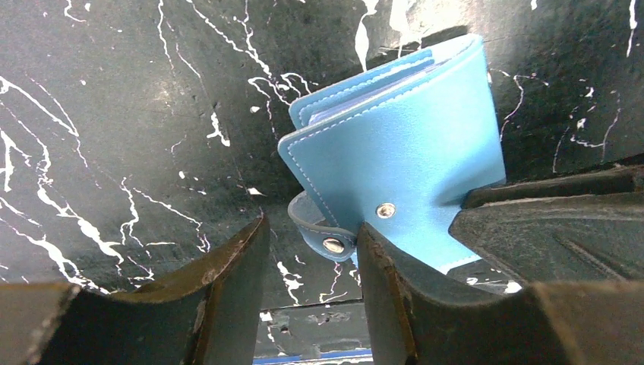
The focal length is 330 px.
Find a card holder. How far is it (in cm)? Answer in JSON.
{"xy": [392, 147], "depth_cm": 12.2}
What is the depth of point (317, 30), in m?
0.116
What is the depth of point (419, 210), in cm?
14.3
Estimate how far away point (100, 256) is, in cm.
19.0
